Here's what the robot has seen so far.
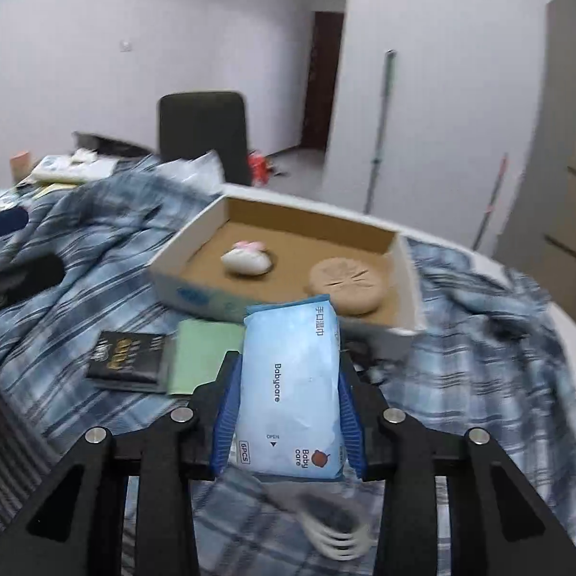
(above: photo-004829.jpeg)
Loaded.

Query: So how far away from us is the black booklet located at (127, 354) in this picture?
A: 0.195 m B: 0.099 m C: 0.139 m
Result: A
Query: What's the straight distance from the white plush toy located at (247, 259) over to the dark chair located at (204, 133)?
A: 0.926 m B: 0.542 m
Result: A
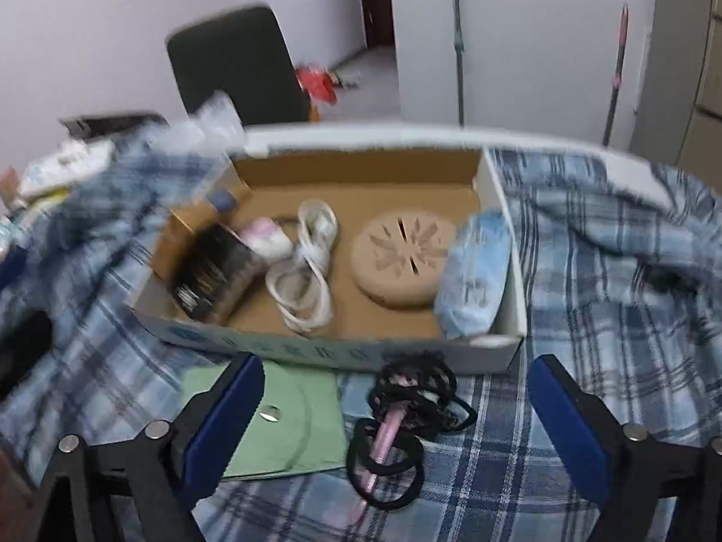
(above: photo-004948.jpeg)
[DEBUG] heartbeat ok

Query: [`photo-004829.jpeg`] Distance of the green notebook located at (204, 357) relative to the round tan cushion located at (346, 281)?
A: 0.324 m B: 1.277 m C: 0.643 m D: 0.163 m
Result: D
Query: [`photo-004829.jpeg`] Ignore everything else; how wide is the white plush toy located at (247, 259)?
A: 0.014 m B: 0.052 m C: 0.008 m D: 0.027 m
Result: B
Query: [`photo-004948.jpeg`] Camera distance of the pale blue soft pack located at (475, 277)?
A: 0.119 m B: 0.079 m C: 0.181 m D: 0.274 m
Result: C
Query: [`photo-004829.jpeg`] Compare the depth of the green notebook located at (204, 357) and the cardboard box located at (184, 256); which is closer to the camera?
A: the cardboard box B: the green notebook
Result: B
